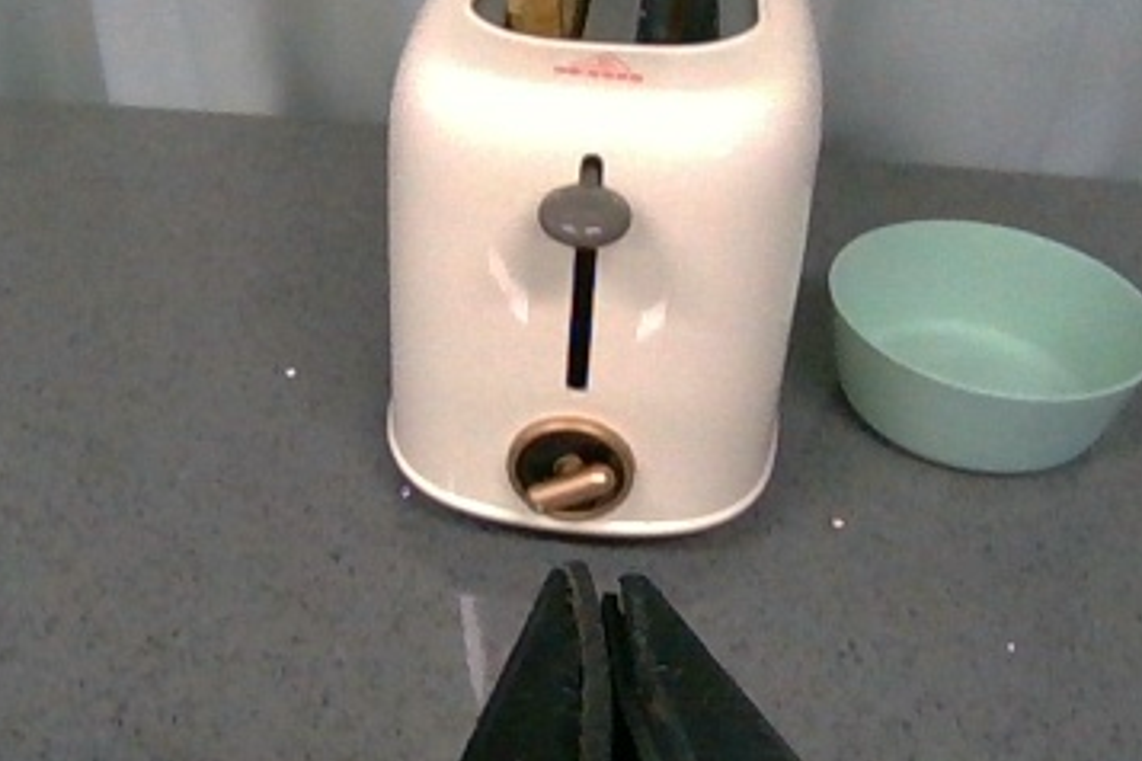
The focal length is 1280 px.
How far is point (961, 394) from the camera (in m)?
0.430
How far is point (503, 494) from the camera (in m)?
0.408
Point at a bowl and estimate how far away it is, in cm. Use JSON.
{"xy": [993, 346], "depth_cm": 52.7}
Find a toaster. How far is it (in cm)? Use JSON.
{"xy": [599, 187], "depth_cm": 33.6}
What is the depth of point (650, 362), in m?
0.373
